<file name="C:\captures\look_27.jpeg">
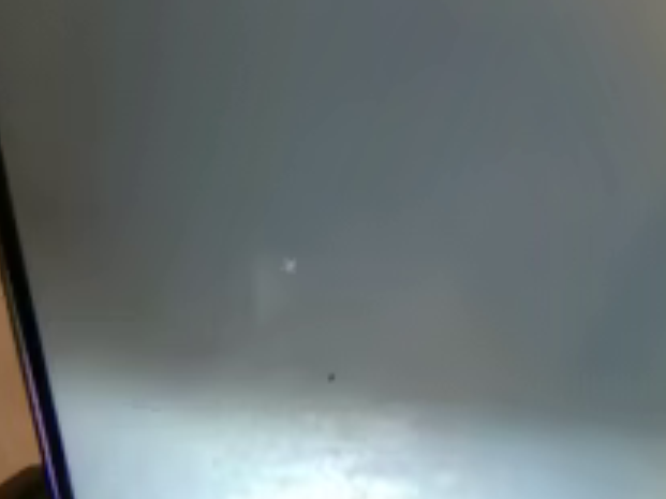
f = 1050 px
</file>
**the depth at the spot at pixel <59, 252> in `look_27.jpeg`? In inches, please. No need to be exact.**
3 inches

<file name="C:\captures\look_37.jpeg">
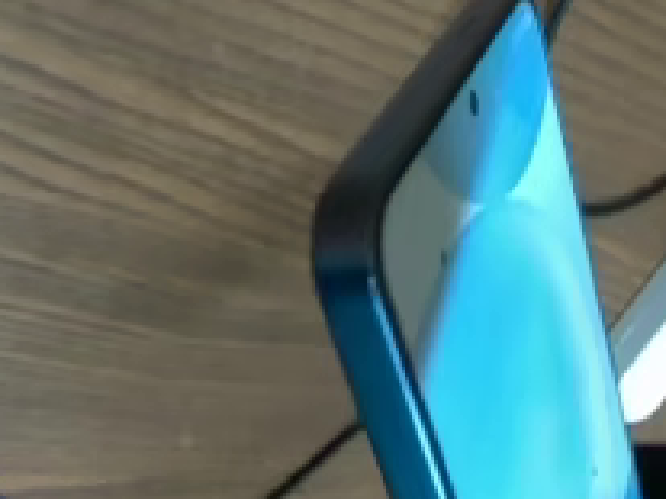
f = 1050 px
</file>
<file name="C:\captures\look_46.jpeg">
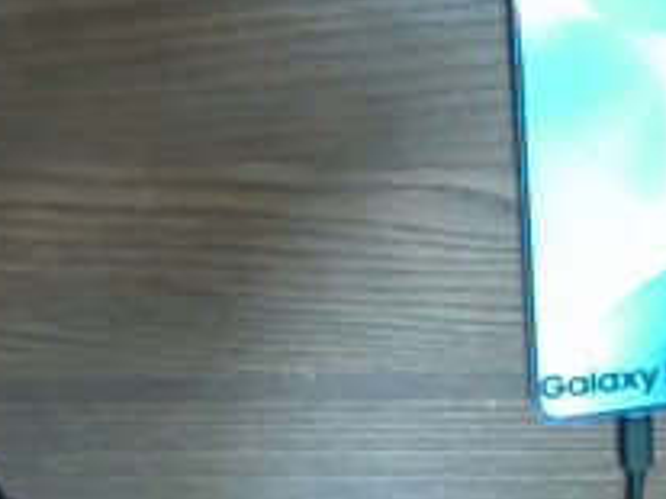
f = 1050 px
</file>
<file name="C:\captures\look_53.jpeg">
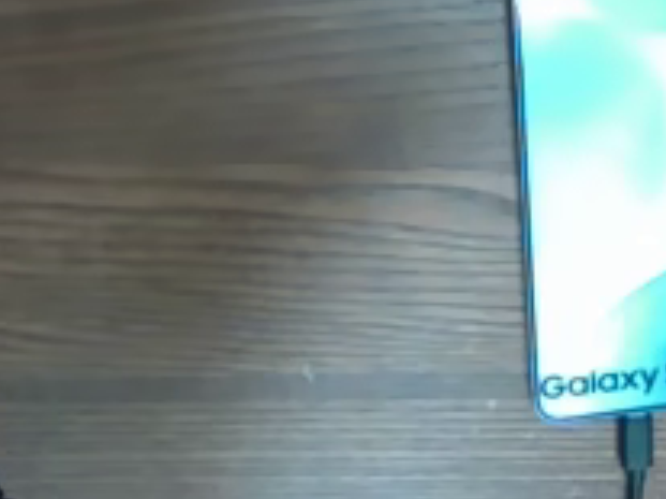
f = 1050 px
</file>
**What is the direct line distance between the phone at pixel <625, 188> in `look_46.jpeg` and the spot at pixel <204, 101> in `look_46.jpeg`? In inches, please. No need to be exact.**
6 inches

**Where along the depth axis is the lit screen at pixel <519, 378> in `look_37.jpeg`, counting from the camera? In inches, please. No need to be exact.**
6 inches

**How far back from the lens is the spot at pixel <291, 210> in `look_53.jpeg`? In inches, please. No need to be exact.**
14 inches

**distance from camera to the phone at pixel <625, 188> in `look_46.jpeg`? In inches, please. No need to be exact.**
14 inches

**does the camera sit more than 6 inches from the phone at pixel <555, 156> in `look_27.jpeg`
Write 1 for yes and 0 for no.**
0

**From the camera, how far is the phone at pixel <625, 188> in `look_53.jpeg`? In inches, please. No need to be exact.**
14 inches

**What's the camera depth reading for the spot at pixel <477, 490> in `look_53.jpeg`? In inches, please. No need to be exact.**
15 inches

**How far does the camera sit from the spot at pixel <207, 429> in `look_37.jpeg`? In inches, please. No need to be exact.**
17 inches

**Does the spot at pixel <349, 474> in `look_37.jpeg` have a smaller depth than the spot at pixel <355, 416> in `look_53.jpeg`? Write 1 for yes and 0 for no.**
0

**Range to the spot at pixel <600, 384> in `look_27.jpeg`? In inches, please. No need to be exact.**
3 inches

